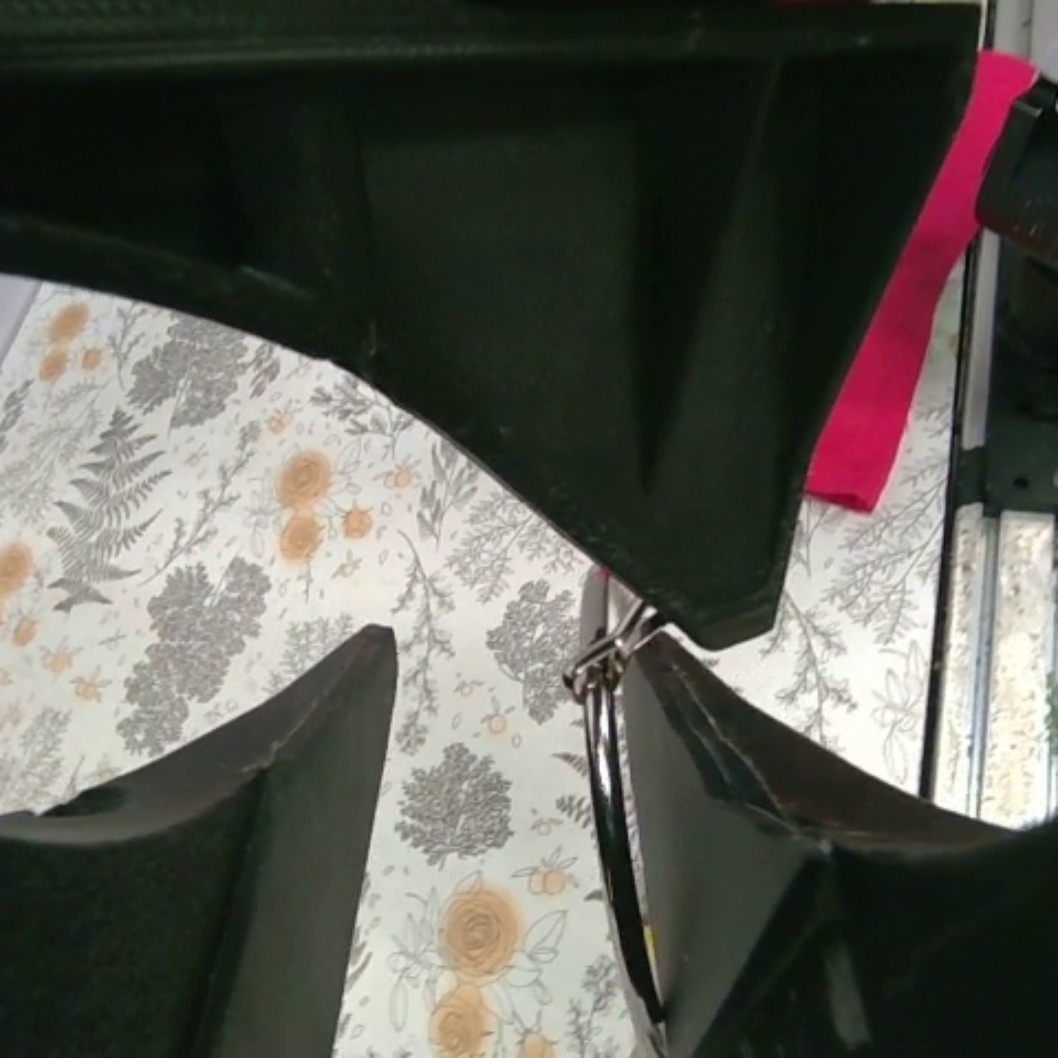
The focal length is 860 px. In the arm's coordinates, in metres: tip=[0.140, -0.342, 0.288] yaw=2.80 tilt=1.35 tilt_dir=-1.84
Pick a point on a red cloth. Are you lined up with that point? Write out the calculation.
Red cloth: pixel (860, 439)
Going straight down, the gripper lands at: (504, 647)
Error right in the picture ≈ 0.098 m
Error up in the picture ≈ 0.184 m
Picture right, in the arm's axes = (cos(yaw), sin(yaw)) = (cos(2.80), sin(2.80)) = (-0.942, 0.335)
Picture up, in the arm's axes = (-sin(yaw), cos(yaw)) = (-0.335, -0.942)
Move = error right × picture right + error up × picture up = 0.098 × (-0.942, 0.335) + 0.184 × (-0.335, -0.942) = (-0.154, -0.140) m
New position = tip + move = (0.140, -0.342) + (-0.154, -0.140) = (-0.014, -0.482) m
Distance to move = √((-0.154)² + (-0.140)²) = 0.208 m
Lined up (within 0.02 m)? 0.208 ≥ 0.02, so no
